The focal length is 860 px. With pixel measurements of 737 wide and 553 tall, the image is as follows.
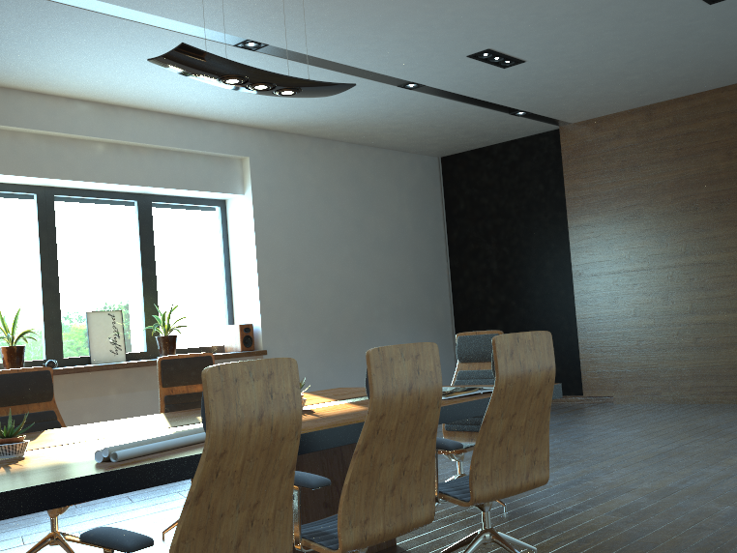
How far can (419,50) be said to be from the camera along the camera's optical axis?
790cm

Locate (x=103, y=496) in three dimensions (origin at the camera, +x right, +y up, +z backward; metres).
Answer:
(-0.85, -0.70, -2.74)

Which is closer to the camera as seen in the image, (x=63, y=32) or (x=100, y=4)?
(x=100, y=4)

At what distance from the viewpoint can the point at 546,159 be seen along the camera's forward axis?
11.7m

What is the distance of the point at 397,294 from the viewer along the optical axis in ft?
39.2

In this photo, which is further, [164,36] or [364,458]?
[164,36]

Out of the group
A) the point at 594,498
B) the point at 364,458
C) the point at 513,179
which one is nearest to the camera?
the point at 364,458

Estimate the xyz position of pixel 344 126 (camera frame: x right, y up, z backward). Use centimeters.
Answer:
(-29, 185, -1056)

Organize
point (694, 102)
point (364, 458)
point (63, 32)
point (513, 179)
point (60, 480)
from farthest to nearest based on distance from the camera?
1. point (513, 179)
2. point (694, 102)
3. point (63, 32)
4. point (364, 458)
5. point (60, 480)

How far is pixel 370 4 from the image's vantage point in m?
6.69

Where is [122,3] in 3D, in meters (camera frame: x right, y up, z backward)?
(-1.80, 2.00, -6.33)

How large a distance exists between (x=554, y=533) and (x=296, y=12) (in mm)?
4354

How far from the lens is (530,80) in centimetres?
916

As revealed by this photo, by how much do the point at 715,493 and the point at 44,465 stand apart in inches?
160

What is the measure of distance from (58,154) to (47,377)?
4111 mm

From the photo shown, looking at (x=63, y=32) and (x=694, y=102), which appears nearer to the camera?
(x=63, y=32)

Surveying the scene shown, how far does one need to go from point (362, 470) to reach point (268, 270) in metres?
7.30

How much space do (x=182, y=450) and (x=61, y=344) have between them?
6.12m

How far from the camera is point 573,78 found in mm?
9199

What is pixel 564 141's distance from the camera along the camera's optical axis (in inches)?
450

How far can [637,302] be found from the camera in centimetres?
1072

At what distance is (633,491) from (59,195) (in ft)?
21.0

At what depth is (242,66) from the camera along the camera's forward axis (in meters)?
4.31
